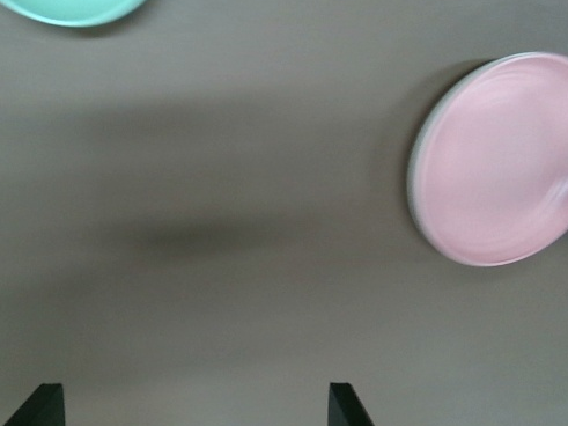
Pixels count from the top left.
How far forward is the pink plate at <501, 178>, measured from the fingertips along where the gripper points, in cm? ~28.1 cm
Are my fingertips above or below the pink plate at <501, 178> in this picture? below
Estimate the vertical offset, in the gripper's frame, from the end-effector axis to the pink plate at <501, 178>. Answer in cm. up 8.2 cm
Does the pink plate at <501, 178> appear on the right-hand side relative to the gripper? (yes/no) yes
